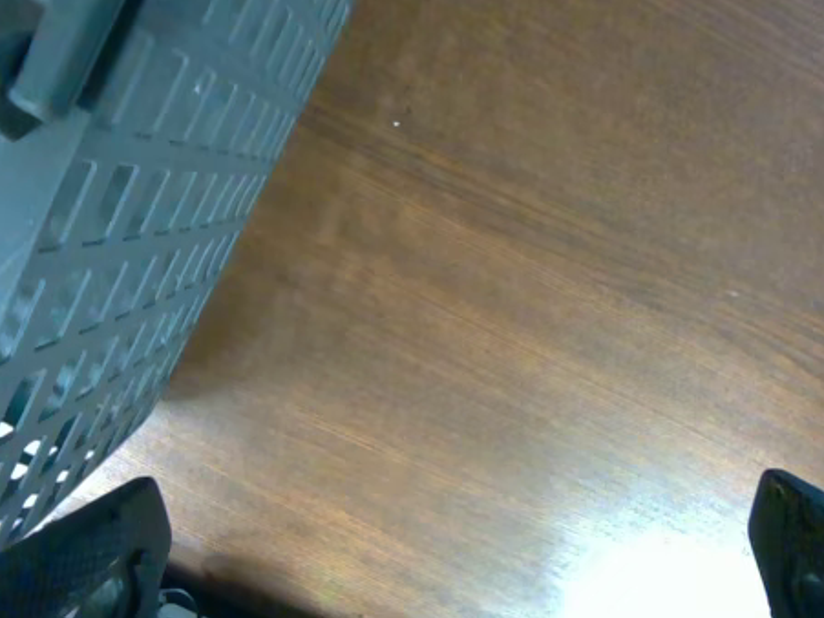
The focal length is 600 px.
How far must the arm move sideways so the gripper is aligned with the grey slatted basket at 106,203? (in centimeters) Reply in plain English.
The TCP must translate sideways to align with the grey slatted basket, by 11.0 centimetres to the left.
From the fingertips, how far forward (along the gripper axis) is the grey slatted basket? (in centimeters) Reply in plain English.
In the pointing direction, the distance still to close between the jaws and the grey slatted basket is 10.5 centimetres.
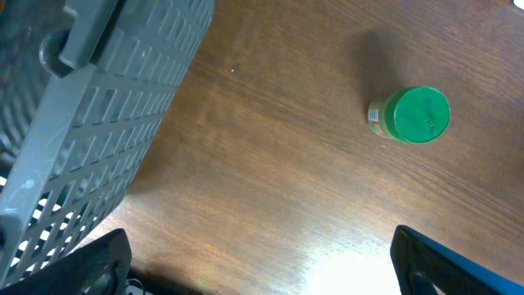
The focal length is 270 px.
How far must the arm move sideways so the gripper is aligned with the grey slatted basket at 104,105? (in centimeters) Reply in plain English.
The TCP must translate sideways to align with the grey slatted basket, by 10.9 centimetres to the left.
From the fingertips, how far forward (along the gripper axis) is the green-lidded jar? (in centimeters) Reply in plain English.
In the pointing direction, the distance still to close between the jaws and the green-lidded jar is 21.9 centimetres.
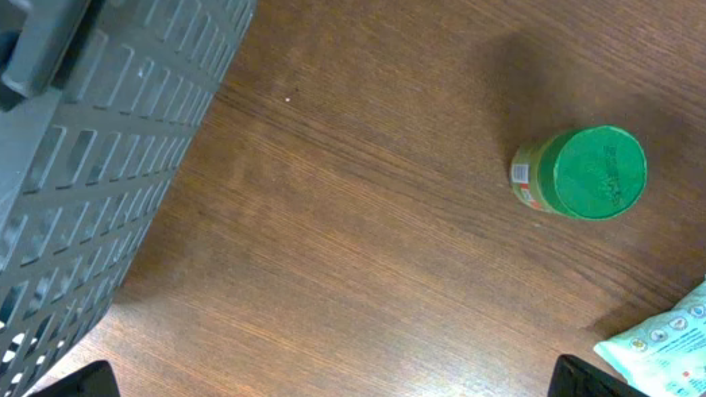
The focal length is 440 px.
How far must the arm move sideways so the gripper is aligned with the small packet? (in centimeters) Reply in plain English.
The TCP must translate sideways to align with the small packet, by 29.9 centimetres to the right.
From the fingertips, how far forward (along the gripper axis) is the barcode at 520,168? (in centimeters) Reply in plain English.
In the pointing direction, the distance still to close between the jaws and the barcode at 520,168 is 27.5 centimetres.
